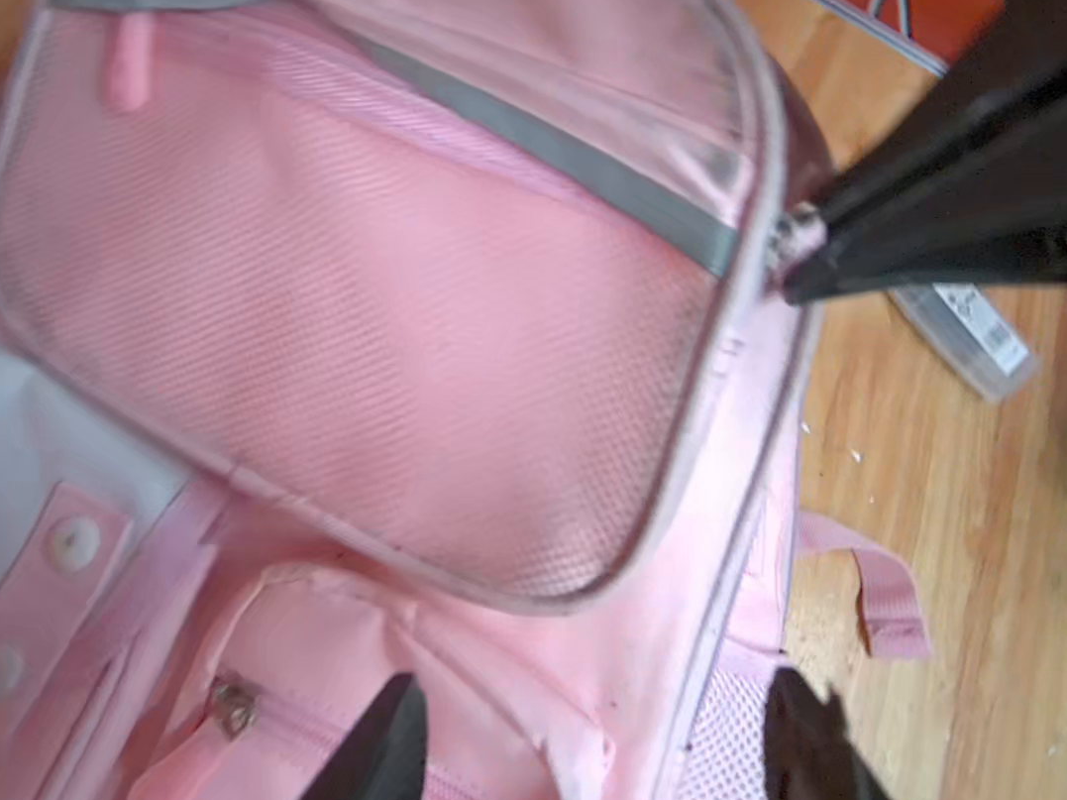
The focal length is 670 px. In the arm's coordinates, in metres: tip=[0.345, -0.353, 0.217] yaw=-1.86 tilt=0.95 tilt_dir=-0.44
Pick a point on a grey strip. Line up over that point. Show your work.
Grey strip: at (620, 186)
Spot straight below the gripper: (519, 700)
Gap right in the picture ~ 0.009 m
Gap up in the picture ~ 0.092 m
Picture right, in the arm's axes = (cos(yaw), sin(yaw)) = (cos(-1.86), sin(-1.86)) = (-0.285, -0.958)
Picture up, in the arm's axes = (-sin(yaw), cos(yaw)) = (0.958, -0.285)
Move = gap right * picture right + gap up * picture up = 0.009 * (-0.285, -0.958) + 0.092 * (0.958, -0.285) = (0.086, -0.035) m
New position = tip + move = (0.345, -0.353) + (0.086, -0.035) = (0.431, -0.388) m
Length of the move = sqrt(0.086**2 + (-0.035)**2) = 0.093 m
Already lined up (within 0.02 m)? 0.093 >= 0.02, so no
